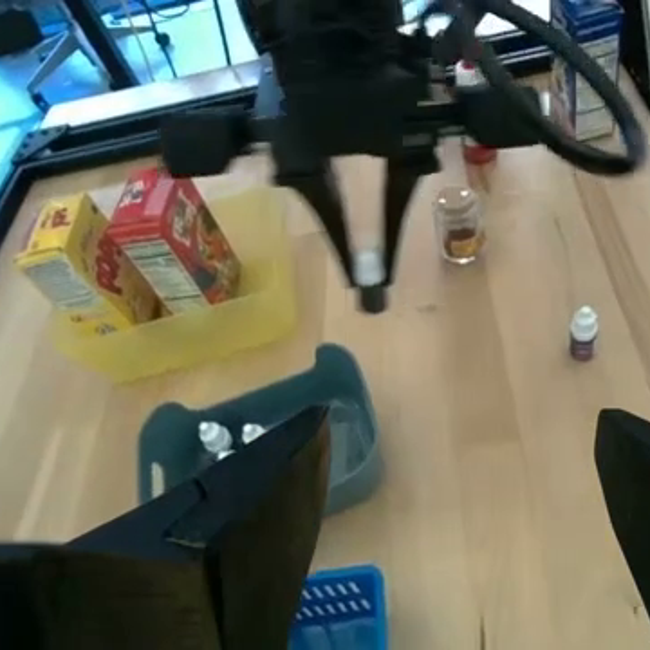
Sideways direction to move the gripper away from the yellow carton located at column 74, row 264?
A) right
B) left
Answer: A) right
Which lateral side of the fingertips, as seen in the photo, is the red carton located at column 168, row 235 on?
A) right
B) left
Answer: B) left
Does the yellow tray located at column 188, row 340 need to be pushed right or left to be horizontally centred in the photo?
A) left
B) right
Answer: B) right
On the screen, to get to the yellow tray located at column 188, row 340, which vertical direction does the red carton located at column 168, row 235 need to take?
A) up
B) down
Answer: B) down
